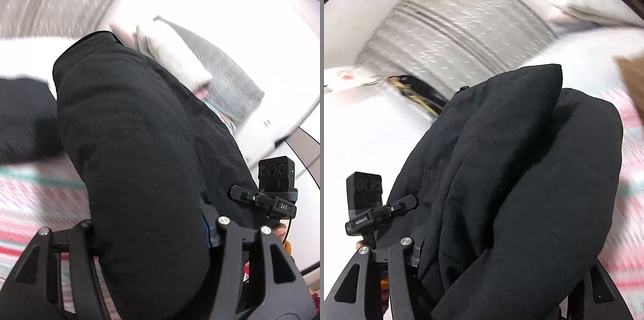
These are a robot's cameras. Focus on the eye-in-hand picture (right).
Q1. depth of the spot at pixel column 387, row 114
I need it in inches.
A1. 64.6 in

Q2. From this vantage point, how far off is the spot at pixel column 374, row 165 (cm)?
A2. 126.3 cm

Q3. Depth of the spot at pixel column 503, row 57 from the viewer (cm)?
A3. 180.4 cm

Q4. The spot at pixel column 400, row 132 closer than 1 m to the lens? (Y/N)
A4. N

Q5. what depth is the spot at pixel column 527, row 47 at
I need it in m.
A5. 1.735 m

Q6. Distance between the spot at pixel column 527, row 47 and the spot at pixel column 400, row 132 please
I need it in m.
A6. 2.150 m

